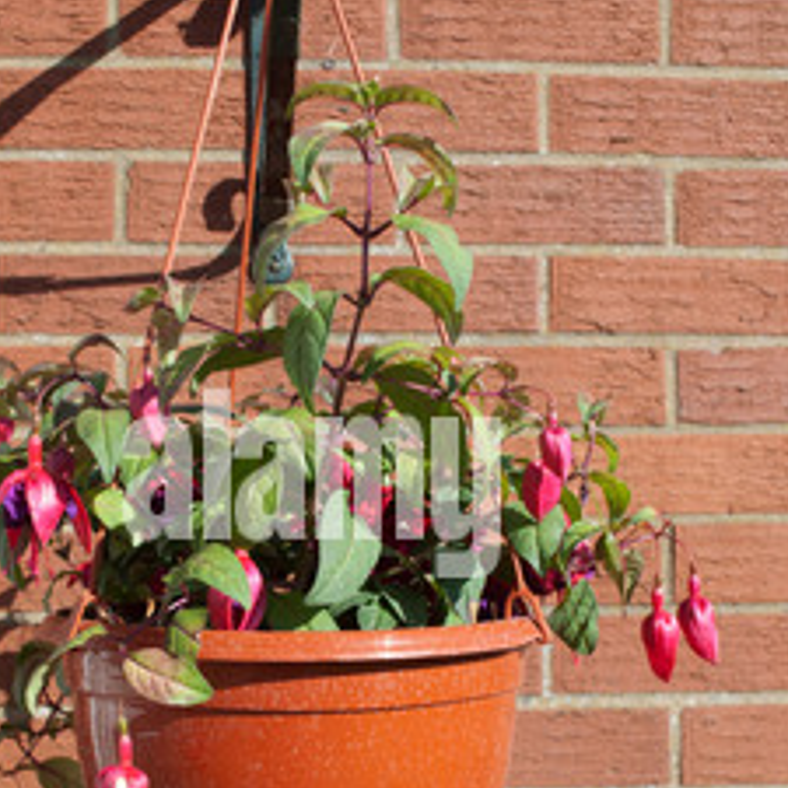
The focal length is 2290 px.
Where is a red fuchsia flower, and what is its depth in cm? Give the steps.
Position in the image: (40, 506)
Edge pixels: (12, 474), (89, 551)
Span in the image = √((89 - 12)² + (551 - 474)²) = 109 px
Real span ≈ 6.8 cm
Depth = focal length · real span / span in the image = 2290 · 6.8 / 109 = 142.9 cm
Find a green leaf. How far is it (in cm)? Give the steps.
Position in the image: (344, 555)
Edge pixels: (337, 604), (344, 495)
Span in the image = √((344 - 337)² + (604 - 495)²) = 109 px
Real span ≈ 6.9 cm
Depth = focal length · real span / span in the image = 2290 · 6.9 / 109 = 145.0 cm
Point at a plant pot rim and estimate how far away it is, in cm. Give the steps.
Position in the image: (344, 646)
Edge pixels: (89, 646), (544, 642)
Span in the image = √((544 - 89)² + (646 - 642)²) = 455 px
Real span ≈ 29.2 cm
Depth = focal length · real span / span in the image = 2290 · 29.2 / 455 = 147.0 cm
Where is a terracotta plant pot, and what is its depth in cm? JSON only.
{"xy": [309, 786], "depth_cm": 148.8}
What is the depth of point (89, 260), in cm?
201.1
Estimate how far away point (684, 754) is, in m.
2.06
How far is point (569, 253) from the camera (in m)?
2.06
